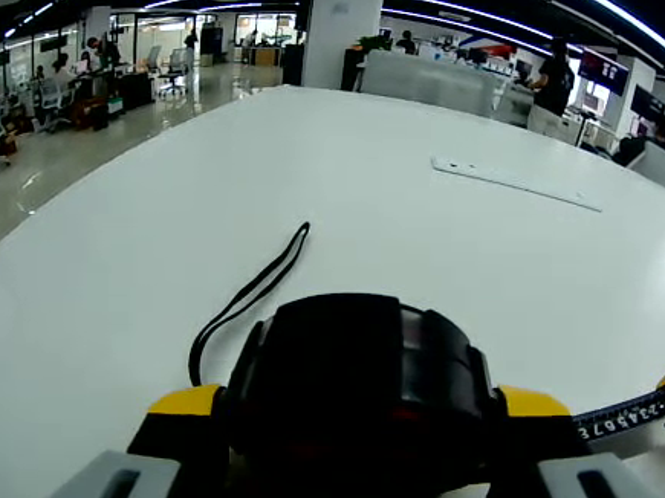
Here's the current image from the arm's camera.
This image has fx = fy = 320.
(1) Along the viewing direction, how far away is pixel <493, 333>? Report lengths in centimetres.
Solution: 18.3 cm or so.
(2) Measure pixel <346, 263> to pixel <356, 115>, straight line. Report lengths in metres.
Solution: It's about 0.501 m.
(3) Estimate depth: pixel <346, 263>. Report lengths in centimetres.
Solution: Depth: 23.2 cm.
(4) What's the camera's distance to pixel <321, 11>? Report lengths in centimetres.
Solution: 411.7 cm or so.
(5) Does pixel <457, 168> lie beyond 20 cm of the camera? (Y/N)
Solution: Y
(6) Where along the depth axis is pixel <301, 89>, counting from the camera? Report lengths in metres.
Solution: About 0.905 m from the camera.
